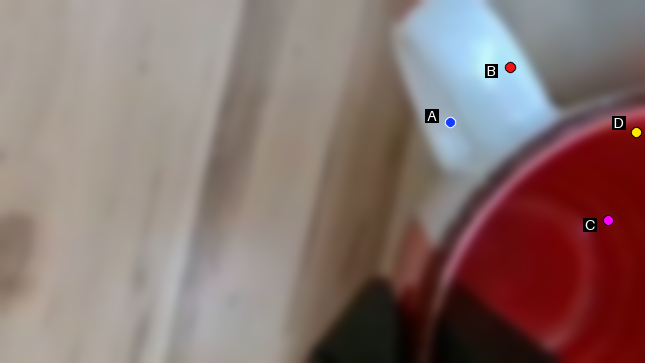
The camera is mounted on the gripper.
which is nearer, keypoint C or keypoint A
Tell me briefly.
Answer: The nearer one is keypoint A.
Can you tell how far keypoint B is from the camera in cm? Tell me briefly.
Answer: The depth is 10.0 centimetres.
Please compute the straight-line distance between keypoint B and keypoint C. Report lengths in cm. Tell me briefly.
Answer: 5.6 centimetres
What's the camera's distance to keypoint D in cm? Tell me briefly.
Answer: Somewhere near 11.0 centimetres.
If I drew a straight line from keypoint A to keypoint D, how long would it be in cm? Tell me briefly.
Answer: Roughly 3.9 centimetres.
